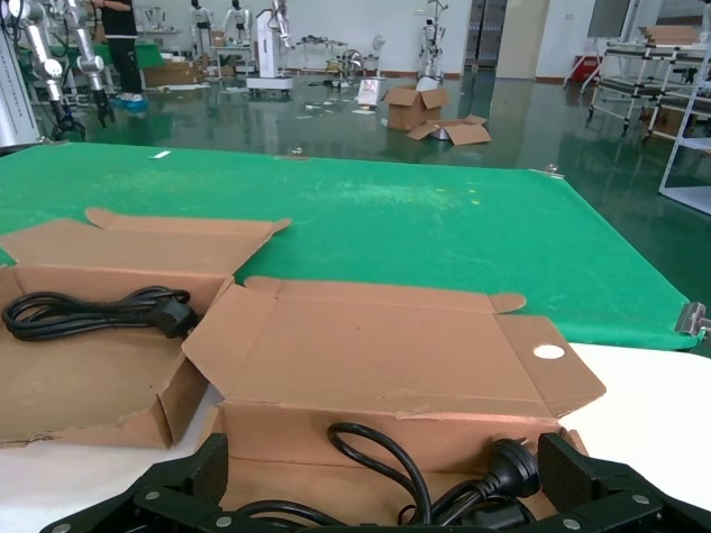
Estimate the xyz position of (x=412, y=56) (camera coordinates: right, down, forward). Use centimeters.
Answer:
(72.9, -267.7, 559.4)

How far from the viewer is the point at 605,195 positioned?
253.8 cm

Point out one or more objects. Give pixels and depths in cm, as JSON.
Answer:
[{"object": "plain lid", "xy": [383, 346], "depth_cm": 38.3}]

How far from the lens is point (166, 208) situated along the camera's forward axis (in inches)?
27.66

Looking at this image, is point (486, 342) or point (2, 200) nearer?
point (486, 342)

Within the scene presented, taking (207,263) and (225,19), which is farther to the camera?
(225,19)

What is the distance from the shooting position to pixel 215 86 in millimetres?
5632

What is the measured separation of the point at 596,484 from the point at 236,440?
10.28 inches

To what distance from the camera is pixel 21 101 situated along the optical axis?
236.4 cm

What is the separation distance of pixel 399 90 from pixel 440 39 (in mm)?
2532

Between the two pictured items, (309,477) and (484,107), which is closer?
(309,477)

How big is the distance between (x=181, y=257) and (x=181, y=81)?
19.080ft

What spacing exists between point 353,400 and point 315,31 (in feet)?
20.044

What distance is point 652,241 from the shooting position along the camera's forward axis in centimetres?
205.1

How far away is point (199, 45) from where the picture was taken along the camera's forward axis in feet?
18.701

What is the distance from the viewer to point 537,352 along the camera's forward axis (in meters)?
0.378

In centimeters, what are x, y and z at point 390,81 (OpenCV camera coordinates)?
(43.0, -229.5, 544.5)

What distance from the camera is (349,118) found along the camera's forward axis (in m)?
4.249
